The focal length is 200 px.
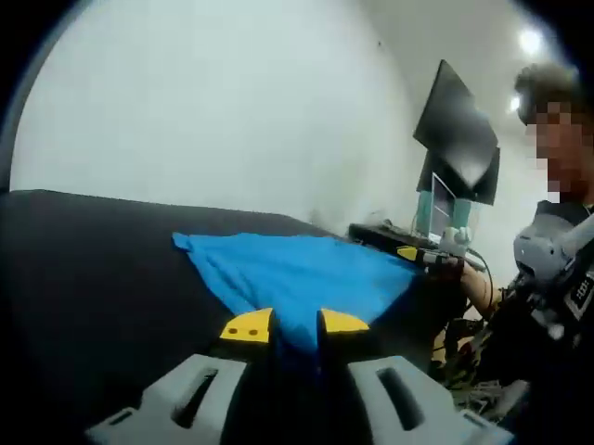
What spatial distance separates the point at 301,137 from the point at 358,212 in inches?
32.53

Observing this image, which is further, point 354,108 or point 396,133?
point 396,133

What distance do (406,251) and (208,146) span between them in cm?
65.5

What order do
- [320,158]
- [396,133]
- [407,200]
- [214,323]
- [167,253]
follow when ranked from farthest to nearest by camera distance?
[407,200] > [396,133] > [320,158] > [167,253] > [214,323]

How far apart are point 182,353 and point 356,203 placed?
1.395 m

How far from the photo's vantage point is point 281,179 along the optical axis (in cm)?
83.8

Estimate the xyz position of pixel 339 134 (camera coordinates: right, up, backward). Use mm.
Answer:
(210, 494, -1008)

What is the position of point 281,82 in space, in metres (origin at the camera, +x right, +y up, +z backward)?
(-0.081, 0.573, -0.646)

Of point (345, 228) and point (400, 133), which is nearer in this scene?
point (345, 228)

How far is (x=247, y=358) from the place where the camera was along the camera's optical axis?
62 mm

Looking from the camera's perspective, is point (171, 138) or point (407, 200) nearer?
point (171, 138)

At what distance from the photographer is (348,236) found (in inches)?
58.69

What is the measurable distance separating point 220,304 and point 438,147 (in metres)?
0.760

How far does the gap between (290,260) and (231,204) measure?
465 millimetres

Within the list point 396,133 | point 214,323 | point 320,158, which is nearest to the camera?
point 214,323

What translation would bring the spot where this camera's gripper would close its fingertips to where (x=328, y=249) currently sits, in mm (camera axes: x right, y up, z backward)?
(65, -12, -333)

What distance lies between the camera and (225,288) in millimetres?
203

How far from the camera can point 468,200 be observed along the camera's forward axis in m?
0.764

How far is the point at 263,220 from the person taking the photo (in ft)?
2.173

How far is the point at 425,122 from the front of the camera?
48.9 cm

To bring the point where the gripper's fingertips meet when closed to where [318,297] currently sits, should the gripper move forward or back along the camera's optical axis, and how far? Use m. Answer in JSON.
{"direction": "forward", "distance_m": 0.112}

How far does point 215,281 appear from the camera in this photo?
0.212m

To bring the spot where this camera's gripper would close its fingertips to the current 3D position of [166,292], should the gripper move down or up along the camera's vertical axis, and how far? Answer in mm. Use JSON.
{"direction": "down", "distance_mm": 22}

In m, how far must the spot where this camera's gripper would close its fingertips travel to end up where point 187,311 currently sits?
0.112

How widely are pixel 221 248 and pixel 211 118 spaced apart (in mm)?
474

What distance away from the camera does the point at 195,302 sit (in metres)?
0.167

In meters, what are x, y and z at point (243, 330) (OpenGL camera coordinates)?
(-0.029, -0.054, -0.085)
